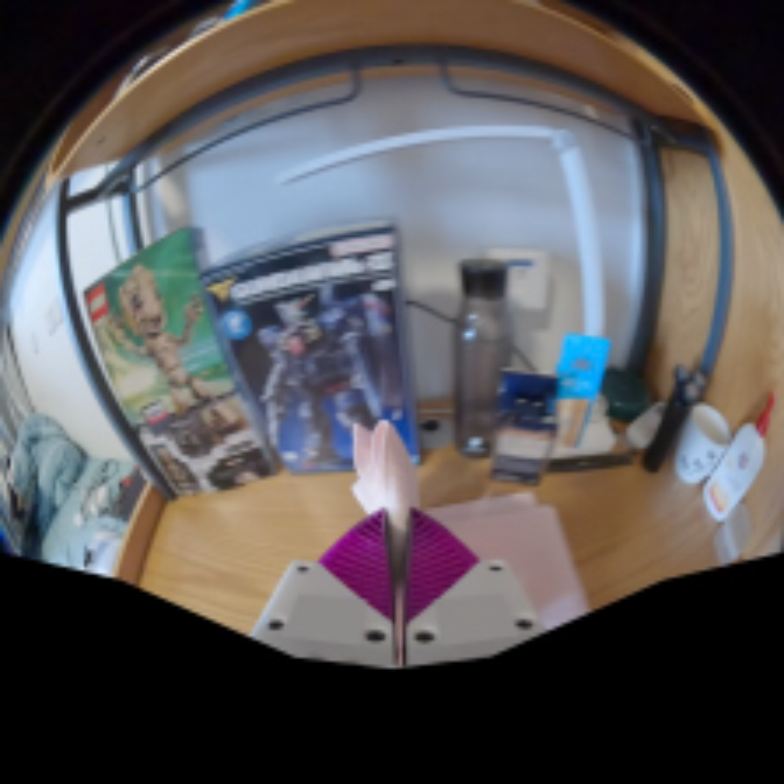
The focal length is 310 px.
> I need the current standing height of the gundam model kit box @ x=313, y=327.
It's 30.4 cm tall.
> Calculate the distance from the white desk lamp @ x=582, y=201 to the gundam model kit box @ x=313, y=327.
That's roughly 32.3 cm.
